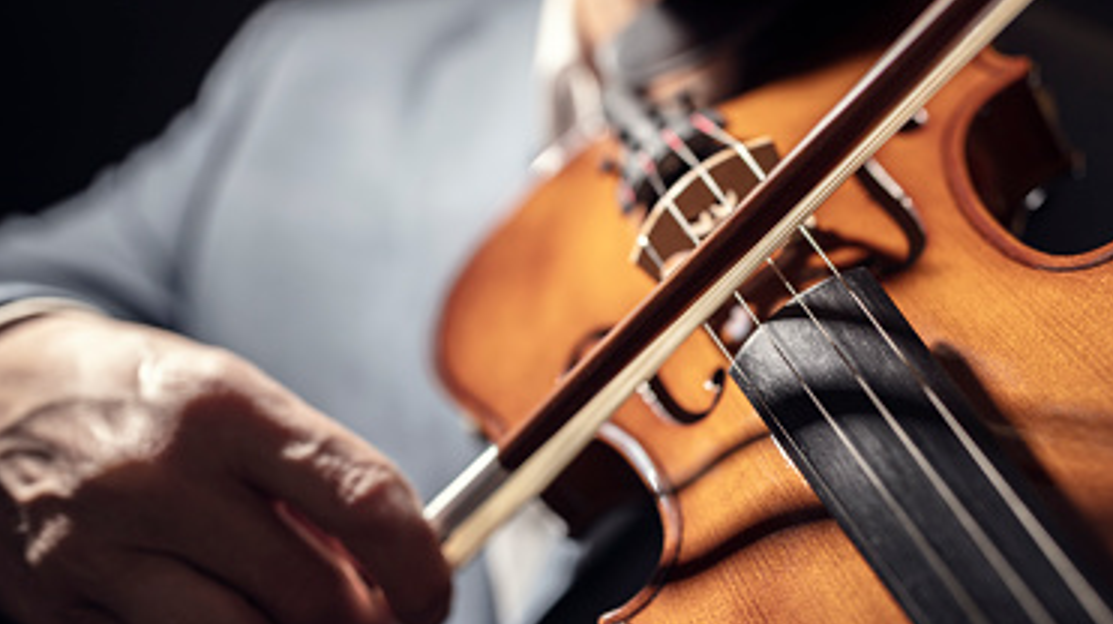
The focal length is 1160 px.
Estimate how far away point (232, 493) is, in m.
0.238
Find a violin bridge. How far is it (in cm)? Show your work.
Position in the image: (700, 205)
Edges: (637, 265), (769, 139)
Size in the image = sqrt((769 - 637)^2 + (265 - 139)^2) = 182 px
Physical size ≈ 4.0 cm
Depth = focal length * physical size / size in the image = 1160 * 4.0 / 182 = 25.5 cm
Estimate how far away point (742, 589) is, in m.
0.190
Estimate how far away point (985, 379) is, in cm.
18.5
